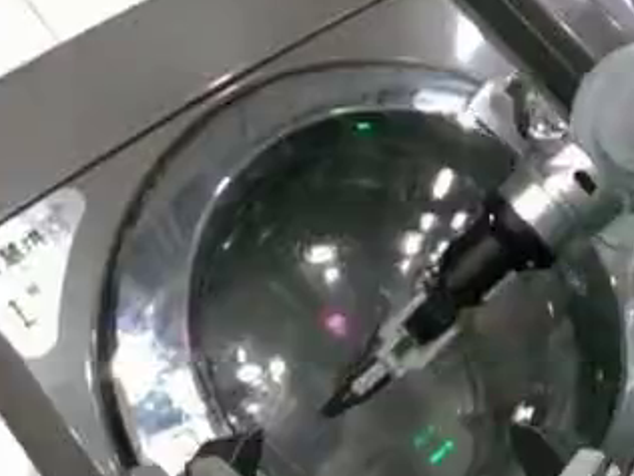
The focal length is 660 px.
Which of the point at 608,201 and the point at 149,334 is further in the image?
the point at 149,334

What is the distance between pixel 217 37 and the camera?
71.8 centimetres

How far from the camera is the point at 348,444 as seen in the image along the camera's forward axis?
61.0 cm

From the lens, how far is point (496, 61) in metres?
0.757

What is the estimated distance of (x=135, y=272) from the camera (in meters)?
0.608

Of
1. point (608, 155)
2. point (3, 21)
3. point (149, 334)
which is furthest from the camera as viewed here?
point (3, 21)

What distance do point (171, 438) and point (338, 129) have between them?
0.335m

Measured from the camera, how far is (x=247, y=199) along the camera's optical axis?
653 millimetres

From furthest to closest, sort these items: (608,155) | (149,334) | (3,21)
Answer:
(3,21) > (149,334) > (608,155)

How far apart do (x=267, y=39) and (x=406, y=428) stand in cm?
42.8

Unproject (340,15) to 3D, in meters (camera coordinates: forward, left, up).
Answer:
(0.749, -0.027, 0.244)

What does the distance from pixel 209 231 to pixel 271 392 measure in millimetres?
161

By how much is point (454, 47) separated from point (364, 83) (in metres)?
0.141

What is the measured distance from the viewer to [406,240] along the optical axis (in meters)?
0.684

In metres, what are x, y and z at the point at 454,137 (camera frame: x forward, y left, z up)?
(0.681, -0.142, 0.102)

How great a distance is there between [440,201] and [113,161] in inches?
12.90

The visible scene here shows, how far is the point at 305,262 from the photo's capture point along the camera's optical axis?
666 millimetres

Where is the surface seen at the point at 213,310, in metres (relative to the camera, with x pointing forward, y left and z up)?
(0.629, 0.096, -0.069)

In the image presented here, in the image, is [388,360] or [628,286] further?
[628,286]

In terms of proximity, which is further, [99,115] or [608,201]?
[99,115]

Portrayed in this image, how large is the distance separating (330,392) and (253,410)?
74 mm

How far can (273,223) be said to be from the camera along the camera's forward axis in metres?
0.665

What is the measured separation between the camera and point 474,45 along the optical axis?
76.2cm
